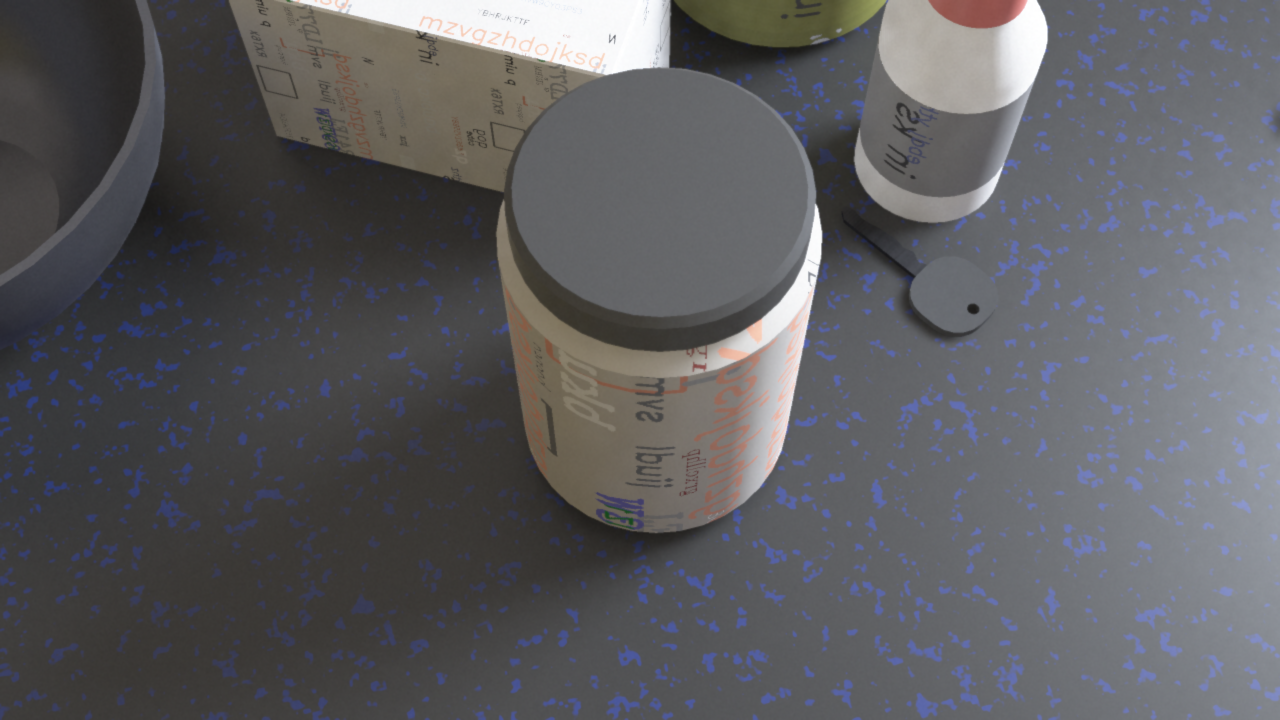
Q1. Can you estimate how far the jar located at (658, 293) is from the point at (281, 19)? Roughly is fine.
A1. About 180 millimetres.

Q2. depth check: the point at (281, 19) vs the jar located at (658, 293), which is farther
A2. The point at (281, 19).

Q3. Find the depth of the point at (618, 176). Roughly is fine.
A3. 363 millimetres or so.

